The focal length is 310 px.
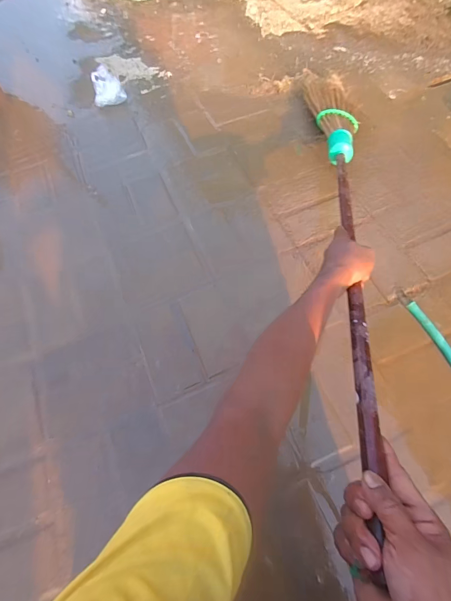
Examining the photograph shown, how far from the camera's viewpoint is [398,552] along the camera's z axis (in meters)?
0.233

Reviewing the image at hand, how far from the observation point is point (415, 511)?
0.873ft

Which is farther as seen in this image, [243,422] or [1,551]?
[1,551]

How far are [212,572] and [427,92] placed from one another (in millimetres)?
1266

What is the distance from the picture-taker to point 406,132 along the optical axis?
86.8 cm

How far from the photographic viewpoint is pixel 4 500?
546 millimetres

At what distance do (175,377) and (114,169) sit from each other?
0.627 m

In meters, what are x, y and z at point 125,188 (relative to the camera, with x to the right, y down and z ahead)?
(-0.273, -0.308, 0.851)

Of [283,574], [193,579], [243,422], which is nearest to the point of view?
[193,579]

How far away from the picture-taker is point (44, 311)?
0.717 meters

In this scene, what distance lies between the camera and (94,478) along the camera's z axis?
556 mm

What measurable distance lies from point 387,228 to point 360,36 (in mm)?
841

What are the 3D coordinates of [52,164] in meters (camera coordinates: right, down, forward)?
(-0.513, -0.405, 0.922)

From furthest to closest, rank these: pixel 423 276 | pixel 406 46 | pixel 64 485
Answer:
1. pixel 406 46
2. pixel 423 276
3. pixel 64 485

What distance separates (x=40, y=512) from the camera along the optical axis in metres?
0.535

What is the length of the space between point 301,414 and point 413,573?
350 mm

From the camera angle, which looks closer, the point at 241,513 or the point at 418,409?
the point at 241,513

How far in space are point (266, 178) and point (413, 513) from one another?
75.9 cm

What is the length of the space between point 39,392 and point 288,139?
0.912 m

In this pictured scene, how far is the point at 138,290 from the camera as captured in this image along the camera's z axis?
0.727 m

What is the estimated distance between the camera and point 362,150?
0.835 m

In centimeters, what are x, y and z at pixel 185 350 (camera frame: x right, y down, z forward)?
(-8.5, 10.5, 65.7)

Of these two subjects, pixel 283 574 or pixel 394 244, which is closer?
pixel 283 574
